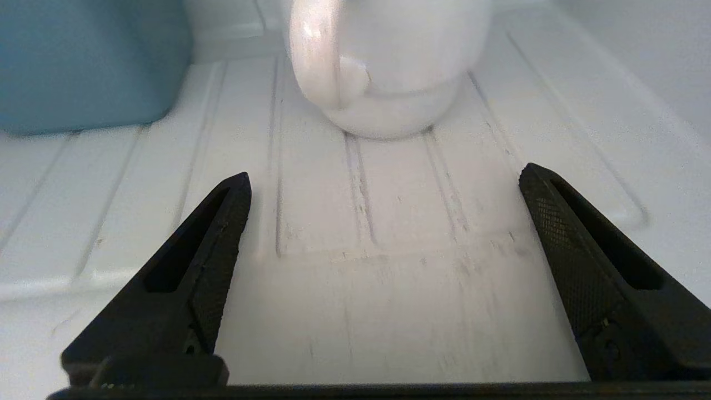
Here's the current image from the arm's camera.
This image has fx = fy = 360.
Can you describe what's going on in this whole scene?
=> A black two-fingered gripper is open above a white surface with grooves and some scuff marks. A white mug stands ahead of it, near the top of the view. Part of a smooth blue object with rounded corners is visible at the upper left.
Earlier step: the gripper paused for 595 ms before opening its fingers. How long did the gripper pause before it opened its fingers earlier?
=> 595 ms
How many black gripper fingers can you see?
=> Two fingers
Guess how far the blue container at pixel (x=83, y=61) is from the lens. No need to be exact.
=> I'd say 14 cm.
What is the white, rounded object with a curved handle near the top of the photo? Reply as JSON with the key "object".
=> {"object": "mug"}
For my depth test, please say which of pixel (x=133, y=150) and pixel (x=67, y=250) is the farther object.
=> Pixel (x=133, y=150) is more distant.
